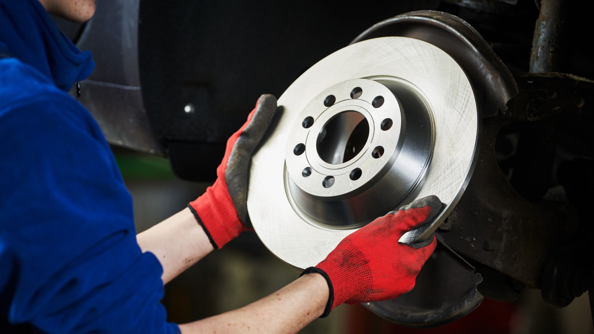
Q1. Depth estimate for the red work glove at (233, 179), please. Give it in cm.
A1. It's 93.0 cm away.

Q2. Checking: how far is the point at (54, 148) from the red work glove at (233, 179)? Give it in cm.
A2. Roughly 34.8 cm.

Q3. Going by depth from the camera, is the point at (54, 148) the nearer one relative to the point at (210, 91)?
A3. Yes

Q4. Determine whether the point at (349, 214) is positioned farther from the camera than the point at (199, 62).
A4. No

